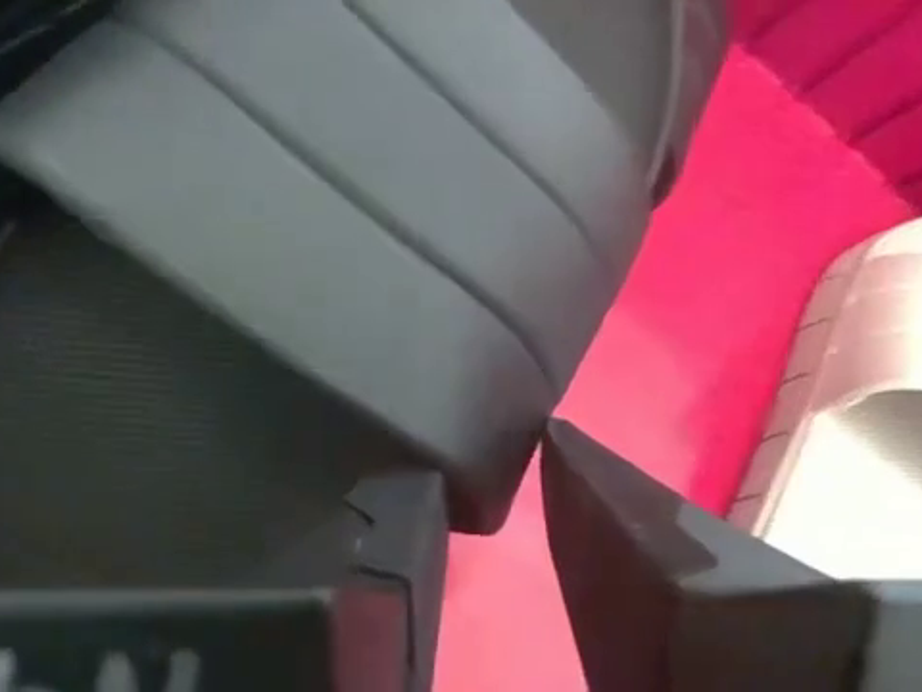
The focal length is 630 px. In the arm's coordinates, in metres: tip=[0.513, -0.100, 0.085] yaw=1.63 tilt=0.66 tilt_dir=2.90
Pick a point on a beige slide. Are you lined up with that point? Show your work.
Beige slide: at (903, 489)
Where the gripper would land if lowered straight down: (420, 476)
Error right in the picture ≈ 0.156 m
Error up in the picture ≈ -0.002 m
Picture right, in the arm's axes = (cos(yaw), sin(yaw)) = (cos(1.63), sin(1.63)) = (-0.059, 0.998)
Picture up, in the arm's axes = (-sin(yaw), cos(yaw)) = (-0.998, -0.059)
Move = error right * picture right + error up * picture up = 0.156 * (-0.059, 0.998) + (-0.002) * (-0.998, -0.059) = (-0.007, 0.156) m
New position = tip + move = (0.513, -0.100) + (-0.007, 0.156) = (0.506, 0.056) m
Distance to move = sqrt((-0.007)^2 + 0.156^2) = 0.156 m
Lined up (within 0.02 m)? 0.156 >= 0.02, so no
